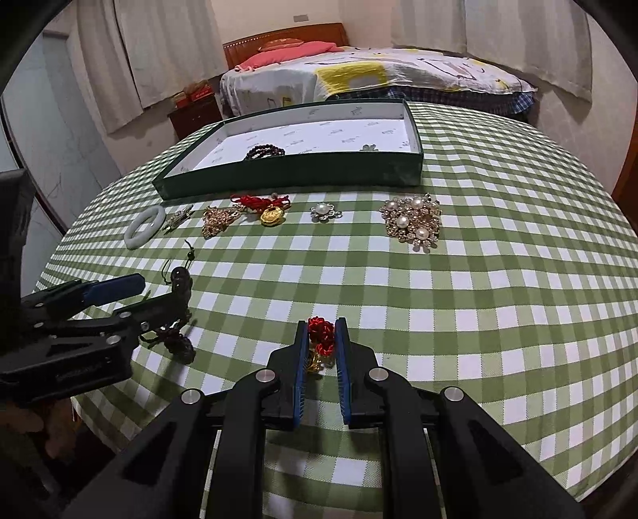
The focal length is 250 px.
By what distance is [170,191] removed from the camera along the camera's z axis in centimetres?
26.7

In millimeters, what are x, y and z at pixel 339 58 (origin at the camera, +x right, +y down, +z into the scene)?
(71, -849, 721)

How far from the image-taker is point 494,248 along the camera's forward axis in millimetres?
150

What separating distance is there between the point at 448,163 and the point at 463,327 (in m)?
0.195

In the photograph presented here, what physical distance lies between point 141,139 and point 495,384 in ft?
9.496

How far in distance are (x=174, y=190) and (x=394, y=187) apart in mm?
264

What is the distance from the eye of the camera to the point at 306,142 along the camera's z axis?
302mm

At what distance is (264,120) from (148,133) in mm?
2425

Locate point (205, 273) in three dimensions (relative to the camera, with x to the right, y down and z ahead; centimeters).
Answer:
(-9.4, 0.5, 18.2)

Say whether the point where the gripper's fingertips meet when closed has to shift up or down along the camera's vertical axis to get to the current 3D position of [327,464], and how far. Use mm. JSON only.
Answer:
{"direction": "down", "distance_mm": 58}

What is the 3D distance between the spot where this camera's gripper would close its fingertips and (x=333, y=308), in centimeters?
2.1

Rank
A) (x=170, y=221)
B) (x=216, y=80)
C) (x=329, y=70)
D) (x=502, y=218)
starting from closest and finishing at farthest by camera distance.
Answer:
1. (x=502, y=218)
2. (x=170, y=221)
3. (x=329, y=70)
4. (x=216, y=80)

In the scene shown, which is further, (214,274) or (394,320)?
(214,274)

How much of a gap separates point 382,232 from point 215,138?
1.219 ft

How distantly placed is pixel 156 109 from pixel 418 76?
2.397 m

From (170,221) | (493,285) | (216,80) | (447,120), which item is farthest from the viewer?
(216,80)

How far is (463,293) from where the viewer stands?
135mm

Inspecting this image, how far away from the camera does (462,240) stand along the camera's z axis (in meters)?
0.161

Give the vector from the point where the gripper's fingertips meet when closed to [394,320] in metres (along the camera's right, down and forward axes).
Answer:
(0.040, -0.006, 0.005)

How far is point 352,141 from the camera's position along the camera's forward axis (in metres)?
0.284

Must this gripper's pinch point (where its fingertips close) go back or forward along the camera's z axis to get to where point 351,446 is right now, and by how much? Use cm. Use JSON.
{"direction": "back", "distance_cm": 3.4}

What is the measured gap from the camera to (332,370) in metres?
0.122

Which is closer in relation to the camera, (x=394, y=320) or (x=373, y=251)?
(x=394, y=320)

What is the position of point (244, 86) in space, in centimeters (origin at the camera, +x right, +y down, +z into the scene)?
(-45.2, -105.4, 108.6)

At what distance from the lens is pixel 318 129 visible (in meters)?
0.332

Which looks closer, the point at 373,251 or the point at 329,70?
the point at 373,251

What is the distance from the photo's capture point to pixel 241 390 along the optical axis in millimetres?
66
